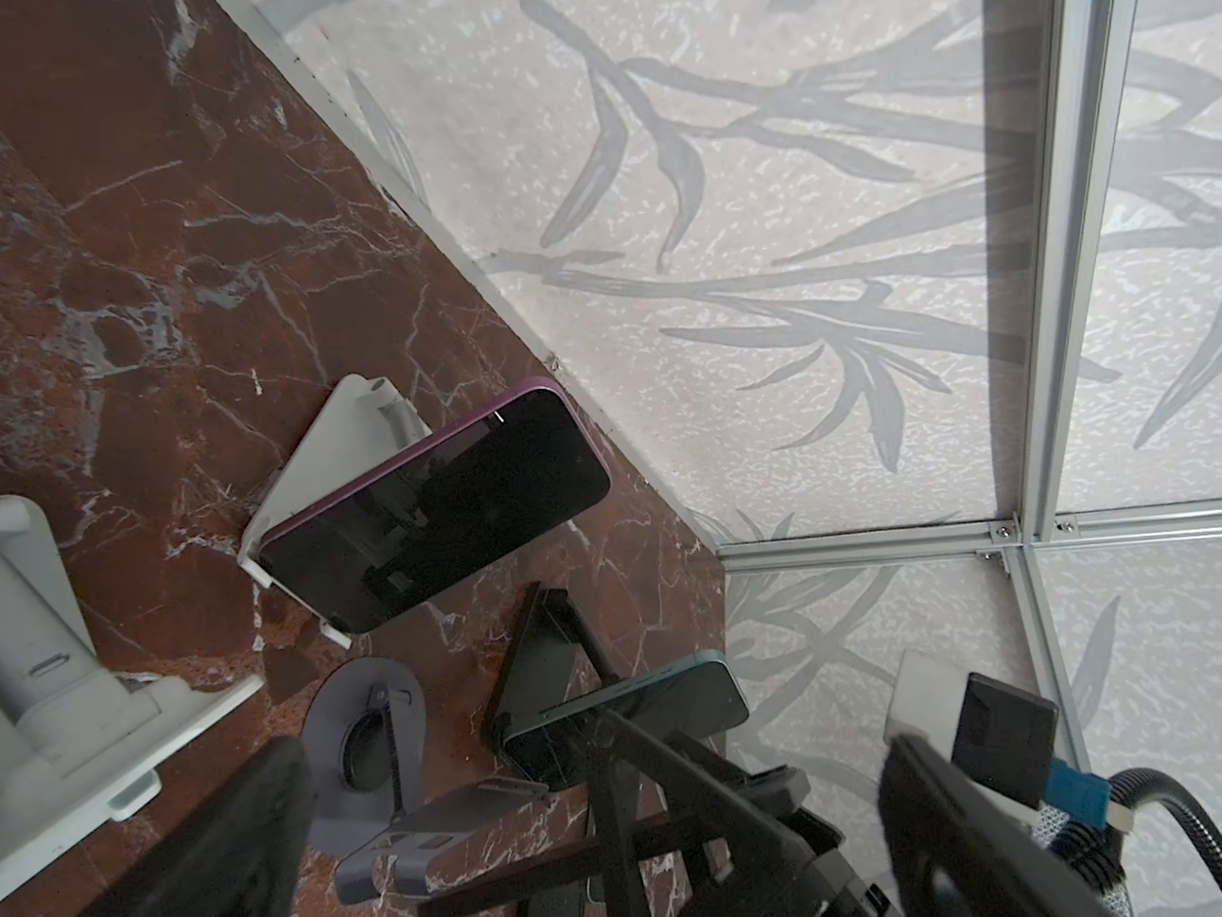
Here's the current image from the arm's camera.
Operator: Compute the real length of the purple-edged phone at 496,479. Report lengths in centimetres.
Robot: 14.6 centimetres
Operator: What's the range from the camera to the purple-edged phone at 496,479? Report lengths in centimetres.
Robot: 27.5 centimetres
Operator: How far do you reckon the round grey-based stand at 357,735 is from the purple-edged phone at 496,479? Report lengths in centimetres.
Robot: 15.2 centimetres
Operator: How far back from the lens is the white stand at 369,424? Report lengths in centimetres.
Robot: 35.0 centimetres
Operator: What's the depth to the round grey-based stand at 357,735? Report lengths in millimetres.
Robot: 318 millimetres
